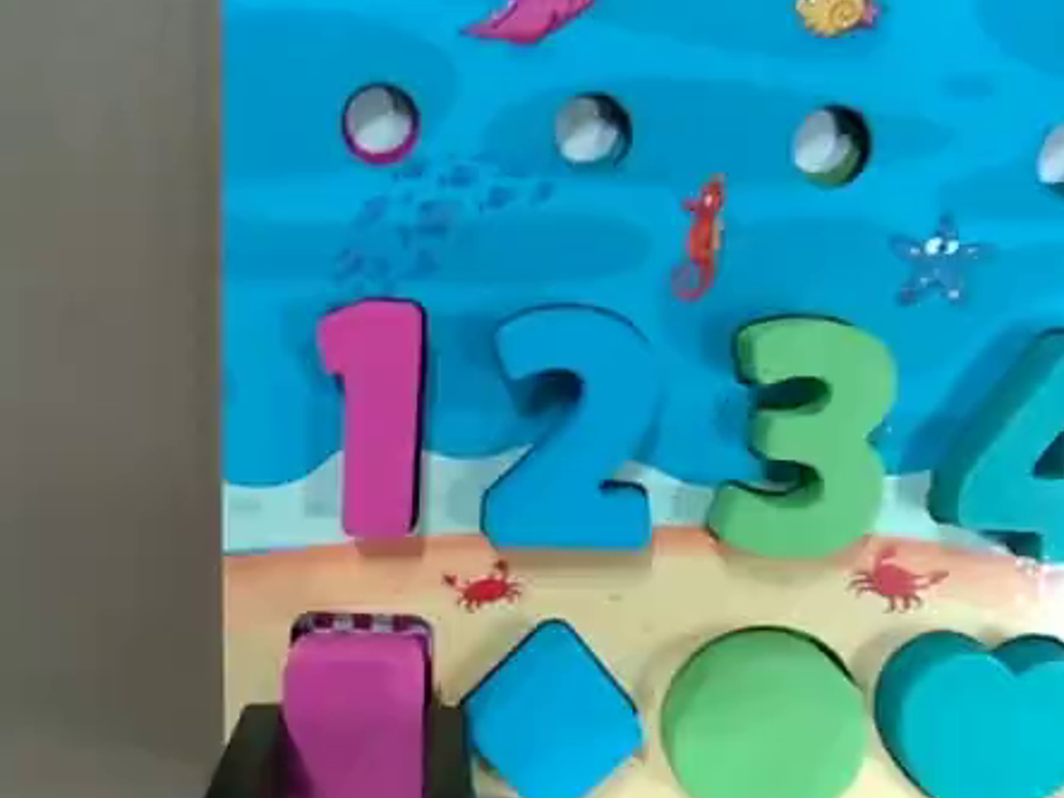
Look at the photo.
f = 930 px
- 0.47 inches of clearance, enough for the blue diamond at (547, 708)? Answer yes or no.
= no
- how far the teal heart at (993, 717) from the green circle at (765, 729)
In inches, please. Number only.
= 1.5
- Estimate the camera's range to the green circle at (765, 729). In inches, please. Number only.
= 6.1
